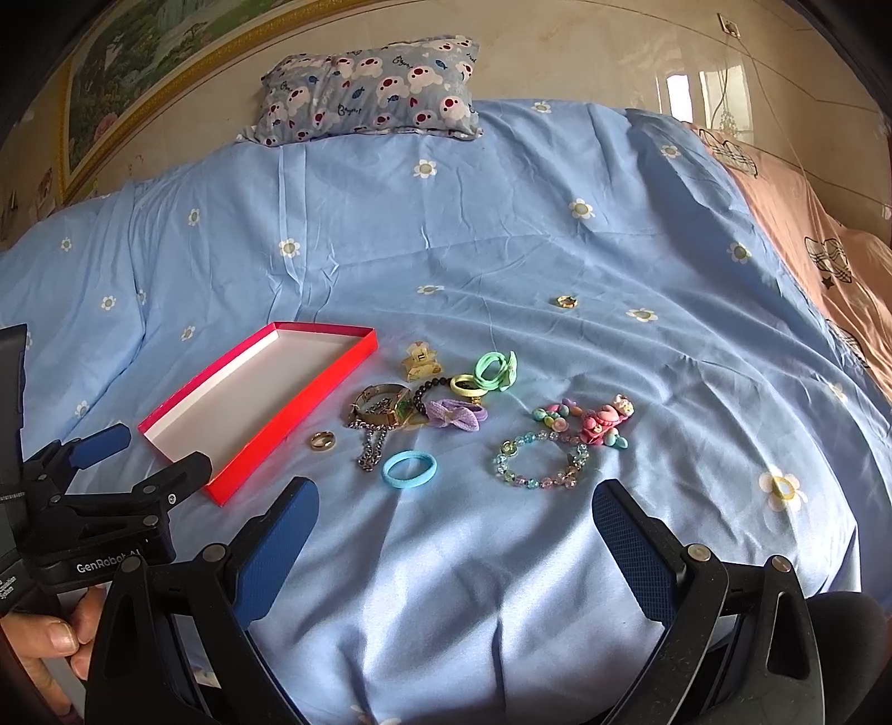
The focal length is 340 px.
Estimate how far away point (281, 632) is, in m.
0.143
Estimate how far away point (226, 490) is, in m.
0.237
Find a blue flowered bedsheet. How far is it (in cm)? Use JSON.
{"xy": [469, 598], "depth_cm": 15.8}
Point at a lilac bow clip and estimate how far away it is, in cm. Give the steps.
Pixel: (466, 416)
Edges: (426, 410), (485, 419)
Size in the image = sqrt((485 - 426)^2 + (419 - 410)^2) = 60 px
Real size ≈ 4.9 cm
Depth = focal length * real size / size in the image = 340 * 4.9 / 60 = 27.8 cm
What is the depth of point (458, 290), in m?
0.538
